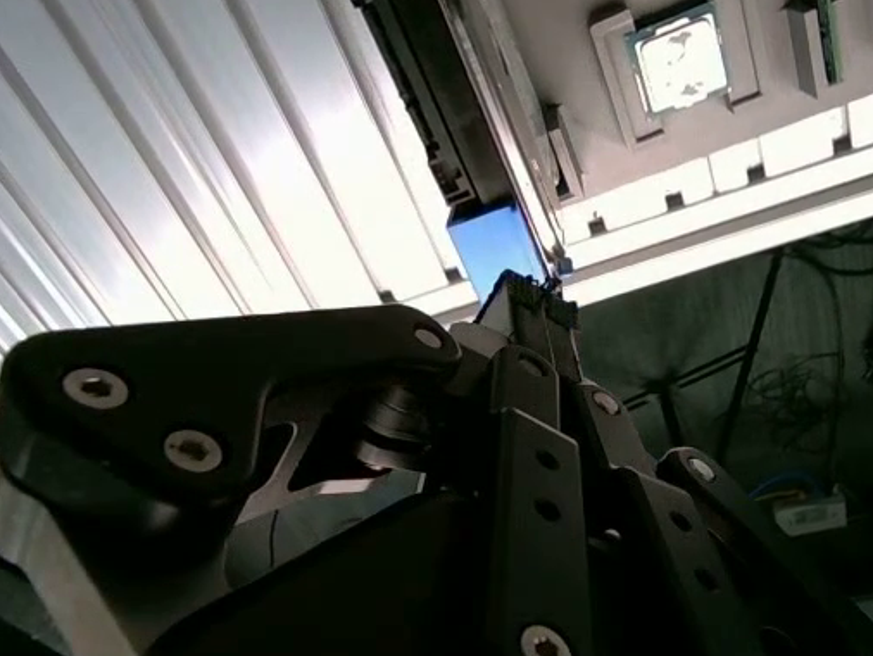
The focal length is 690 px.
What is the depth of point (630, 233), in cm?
34.9
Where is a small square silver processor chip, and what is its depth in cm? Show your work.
Location: (677, 52)
Opposite edges: (670, 19), (690, 105)
Size in the image = sqrt((690 - 670)^2 + (105 - 19)^2) = 88 px
Actual size ≈ 3.5 cm
Depth = focal length * actual size / size in the image = 690 * 3.5 / 88 = 27.4 cm
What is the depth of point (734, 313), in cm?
128.1
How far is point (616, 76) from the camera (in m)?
0.29
